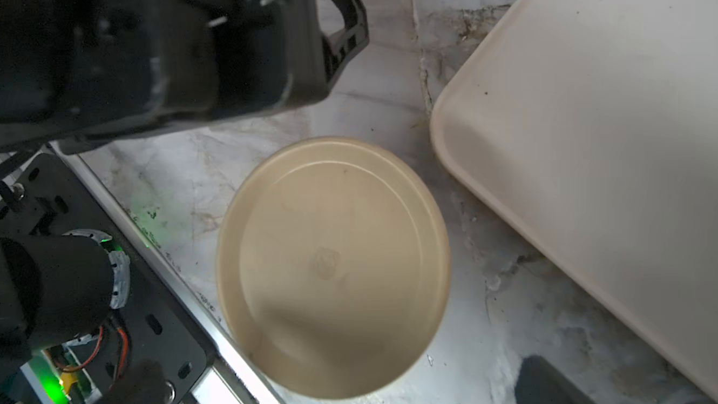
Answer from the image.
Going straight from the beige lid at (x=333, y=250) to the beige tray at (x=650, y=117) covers 20.4 centimetres.
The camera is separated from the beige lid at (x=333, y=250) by 12.3 centimetres.
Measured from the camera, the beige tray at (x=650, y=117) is 20.6 centimetres away.
